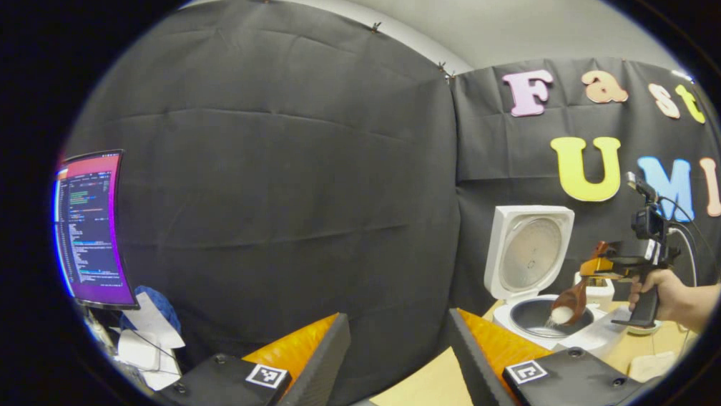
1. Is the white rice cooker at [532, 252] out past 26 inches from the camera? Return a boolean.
false
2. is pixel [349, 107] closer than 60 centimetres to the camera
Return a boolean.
false
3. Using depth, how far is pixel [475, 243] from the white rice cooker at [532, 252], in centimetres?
approx 62 centimetres
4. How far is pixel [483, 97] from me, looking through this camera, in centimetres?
Roughly 109 centimetres.
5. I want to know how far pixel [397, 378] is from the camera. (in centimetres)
It's roughly 83 centimetres from the lens.
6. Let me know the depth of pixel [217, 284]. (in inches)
The depth is 20 inches.
